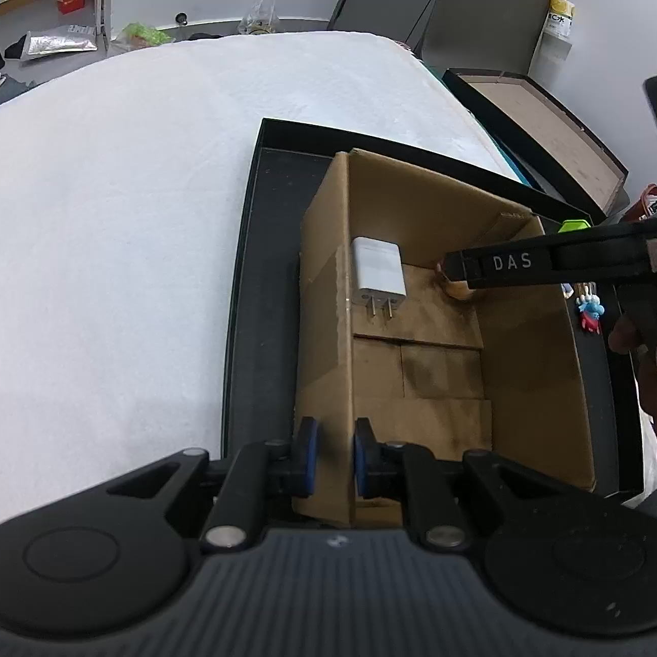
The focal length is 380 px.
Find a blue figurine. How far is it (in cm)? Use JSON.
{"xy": [591, 311], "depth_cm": 35.1}
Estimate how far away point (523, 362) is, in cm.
24.3
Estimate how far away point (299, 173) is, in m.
0.317
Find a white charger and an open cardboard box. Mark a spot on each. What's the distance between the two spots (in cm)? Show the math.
White charger: at (379, 276), depth ~ 26.0 cm
Open cardboard box: at (326, 314), depth ~ 18.3 cm
Offset across the image ~ 4.7 cm
Depth offset = 26.0 - 18.3 = 7.7 cm
Distance = sqrt(offset across the image**2 + depth offset**2) = sqrt(4.7**2 + 7.7**2) = 9.0 cm
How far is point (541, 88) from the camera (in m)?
0.669
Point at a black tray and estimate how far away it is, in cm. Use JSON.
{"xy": [260, 303], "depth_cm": 26.1}
